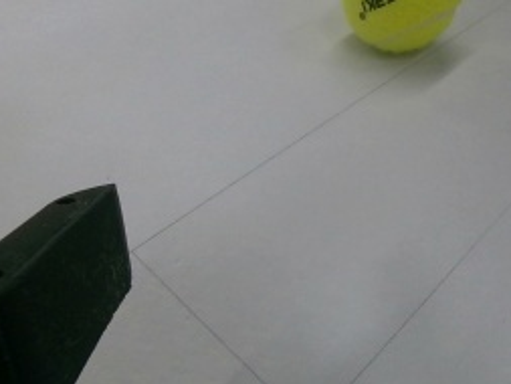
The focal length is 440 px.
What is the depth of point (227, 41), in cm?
26.6
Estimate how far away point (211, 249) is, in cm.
16.2
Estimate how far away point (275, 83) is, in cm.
23.6
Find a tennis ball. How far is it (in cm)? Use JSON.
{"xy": [398, 25], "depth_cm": 22.4}
